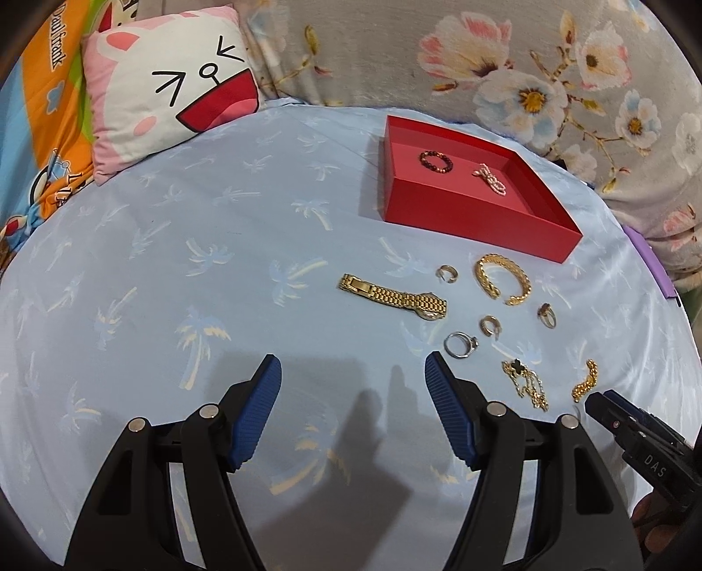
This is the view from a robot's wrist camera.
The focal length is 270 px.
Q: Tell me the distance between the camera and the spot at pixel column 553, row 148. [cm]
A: 45.7
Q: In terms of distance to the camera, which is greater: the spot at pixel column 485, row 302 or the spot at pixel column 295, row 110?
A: spot at pixel column 295, row 110
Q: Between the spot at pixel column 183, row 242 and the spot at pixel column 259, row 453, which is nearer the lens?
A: spot at pixel column 259, row 453
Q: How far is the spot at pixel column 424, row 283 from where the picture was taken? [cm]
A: 21.0
